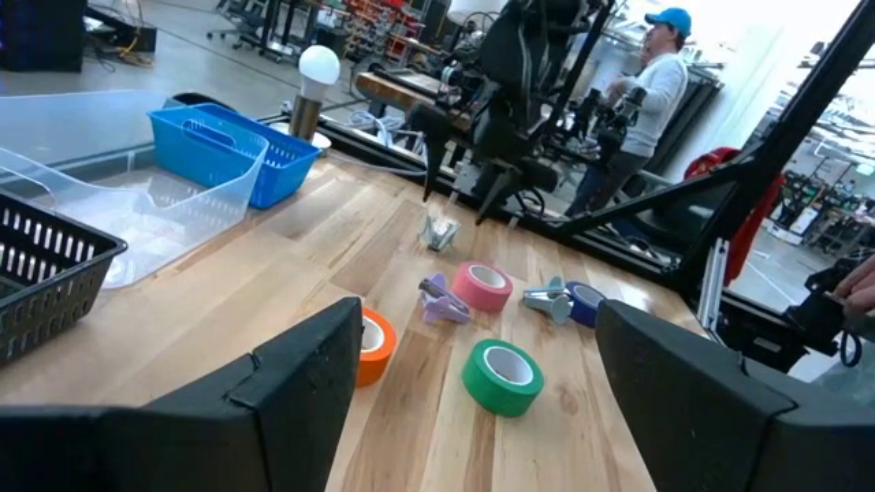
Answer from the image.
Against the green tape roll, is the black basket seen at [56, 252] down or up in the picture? up
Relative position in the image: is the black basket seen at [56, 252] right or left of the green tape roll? left
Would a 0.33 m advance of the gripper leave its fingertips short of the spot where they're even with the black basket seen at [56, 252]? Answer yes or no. No.
